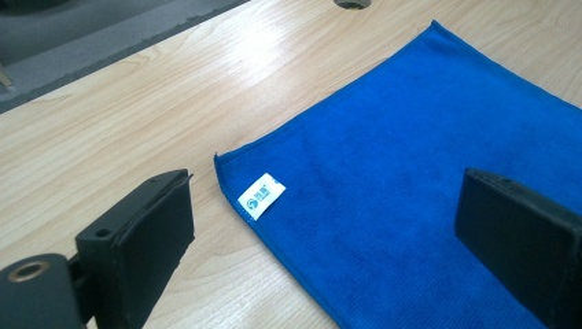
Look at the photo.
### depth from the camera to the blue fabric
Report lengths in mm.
about 274 millimeters

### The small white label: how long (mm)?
about 32 millimeters

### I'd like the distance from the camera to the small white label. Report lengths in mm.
about 228 millimeters

